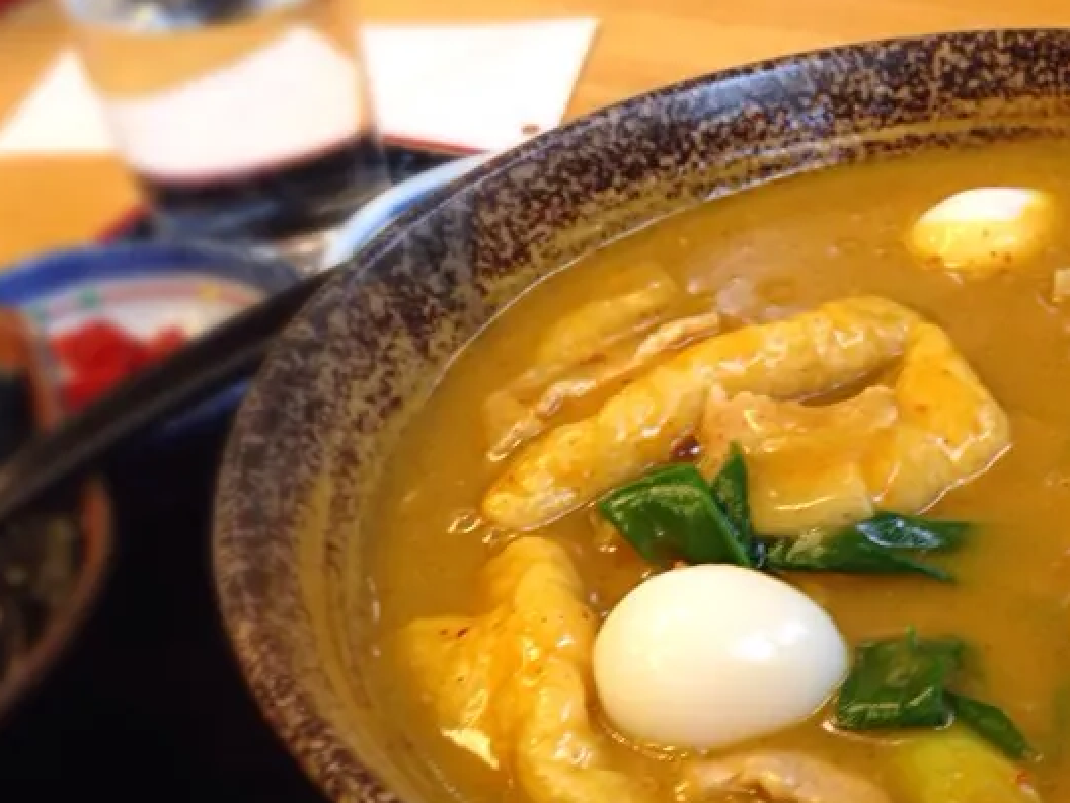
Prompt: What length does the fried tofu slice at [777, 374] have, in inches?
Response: 2.8

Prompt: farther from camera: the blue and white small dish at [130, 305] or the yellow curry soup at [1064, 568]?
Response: blue and white small dish

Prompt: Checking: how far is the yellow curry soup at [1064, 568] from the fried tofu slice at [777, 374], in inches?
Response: 2.2

